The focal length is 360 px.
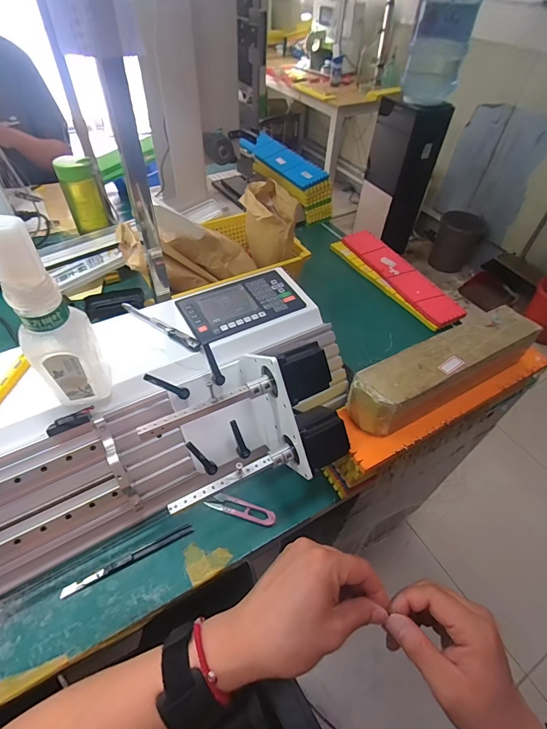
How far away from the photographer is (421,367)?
1.367ft

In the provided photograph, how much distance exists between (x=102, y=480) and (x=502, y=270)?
202.1 centimetres

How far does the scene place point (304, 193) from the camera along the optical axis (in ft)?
2.878

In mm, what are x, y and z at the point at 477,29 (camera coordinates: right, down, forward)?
(915, -1501, 1618)

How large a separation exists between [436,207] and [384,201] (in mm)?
428

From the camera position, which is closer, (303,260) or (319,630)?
(319,630)

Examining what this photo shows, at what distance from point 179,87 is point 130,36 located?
1.263ft

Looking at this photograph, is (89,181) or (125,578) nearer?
(125,578)

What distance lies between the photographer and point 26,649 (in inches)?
14.60

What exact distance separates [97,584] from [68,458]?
152 mm

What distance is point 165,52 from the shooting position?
60.5cm

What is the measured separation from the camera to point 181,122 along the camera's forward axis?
68.2cm

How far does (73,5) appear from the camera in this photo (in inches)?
11.43

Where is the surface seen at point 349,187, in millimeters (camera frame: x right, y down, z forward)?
(540, -1249, 2539)

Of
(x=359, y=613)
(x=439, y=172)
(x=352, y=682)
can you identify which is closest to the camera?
(x=359, y=613)

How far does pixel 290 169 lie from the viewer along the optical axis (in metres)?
0.921

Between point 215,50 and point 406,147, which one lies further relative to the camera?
point 406,147

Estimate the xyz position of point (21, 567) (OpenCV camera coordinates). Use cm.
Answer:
(-26.9, 21.6, 38.1)

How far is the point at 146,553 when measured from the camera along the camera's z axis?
432mm

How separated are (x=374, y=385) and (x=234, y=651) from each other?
0.271 meters

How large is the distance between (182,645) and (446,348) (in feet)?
1.337

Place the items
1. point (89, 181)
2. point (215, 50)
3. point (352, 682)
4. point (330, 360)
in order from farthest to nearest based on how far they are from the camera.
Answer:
1. point (352, 682)
2. point (89, 181)
3. point (215, 50)
4. point (330, 360)

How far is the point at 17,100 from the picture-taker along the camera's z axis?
1.064 metres
